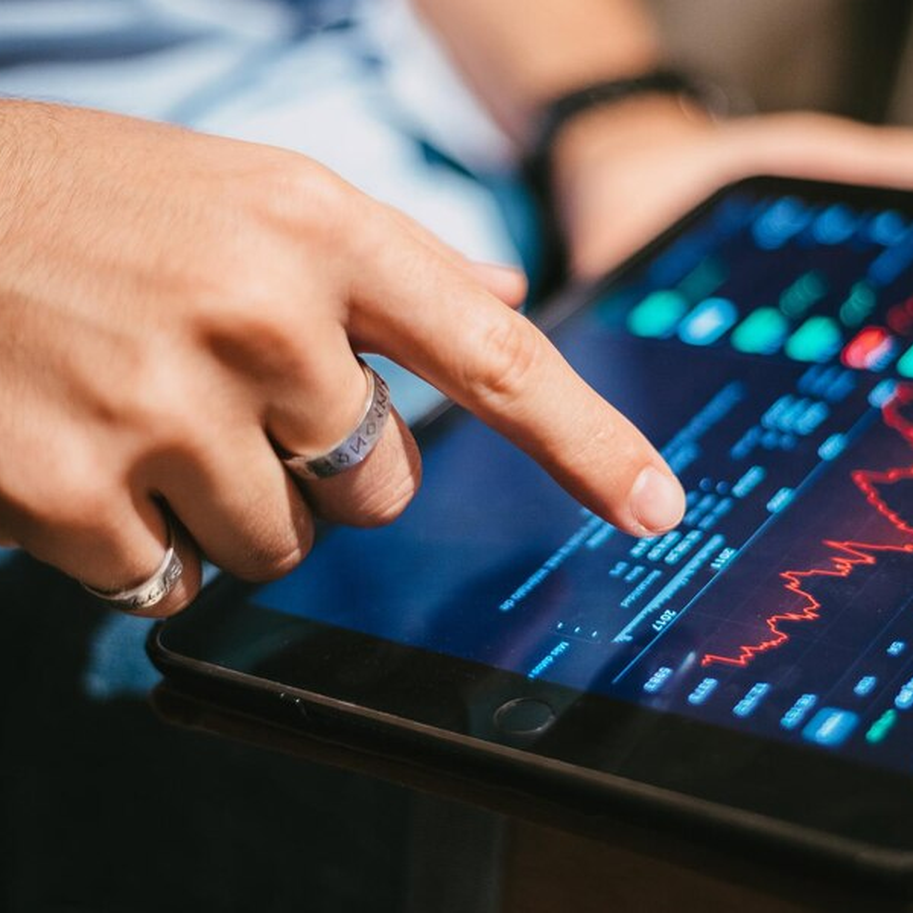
1. length the silver ring at [353, 439] please
[centimeters] Digits only.
2.1
2. How far away from the viewer does the silver ring at [353, 439] sit, in centimeters? Digits only.
35.9
